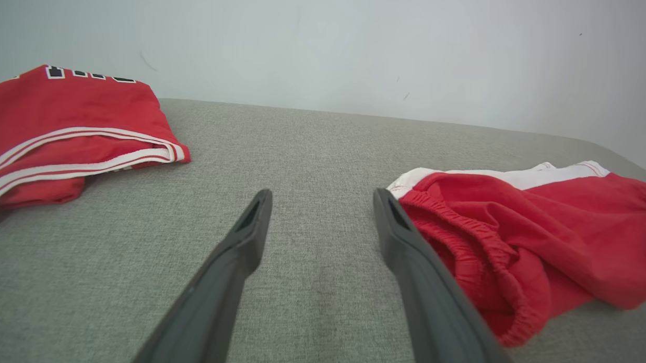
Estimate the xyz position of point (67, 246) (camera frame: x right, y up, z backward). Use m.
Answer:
(-0.169, -0.043, -0.162)

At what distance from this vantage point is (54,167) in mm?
184

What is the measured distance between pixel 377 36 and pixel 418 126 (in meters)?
0.237

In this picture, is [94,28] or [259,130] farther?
[94,28]

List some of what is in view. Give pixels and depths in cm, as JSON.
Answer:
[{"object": "garment", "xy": [533, 236], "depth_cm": 16.5}, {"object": "jersey", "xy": [64, 122], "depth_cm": 21.1}]

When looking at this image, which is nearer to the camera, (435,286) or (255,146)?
(435,286)

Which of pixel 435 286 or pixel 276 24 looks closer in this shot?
pixel 435 286

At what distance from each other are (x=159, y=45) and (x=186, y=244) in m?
0.484

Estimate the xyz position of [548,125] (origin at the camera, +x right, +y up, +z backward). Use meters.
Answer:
(0.592, 0.147, -0.662)

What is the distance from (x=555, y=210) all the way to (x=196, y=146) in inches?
12.94

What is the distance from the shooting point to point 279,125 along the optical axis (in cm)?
33.1

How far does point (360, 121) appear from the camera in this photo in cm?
38.3

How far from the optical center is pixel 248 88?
1.761 feet

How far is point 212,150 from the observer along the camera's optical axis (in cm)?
26.1

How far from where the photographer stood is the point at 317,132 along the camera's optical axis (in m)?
0.326

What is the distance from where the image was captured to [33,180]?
6.73 inches

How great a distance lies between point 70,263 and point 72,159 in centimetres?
9.1

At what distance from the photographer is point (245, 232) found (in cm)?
8.3
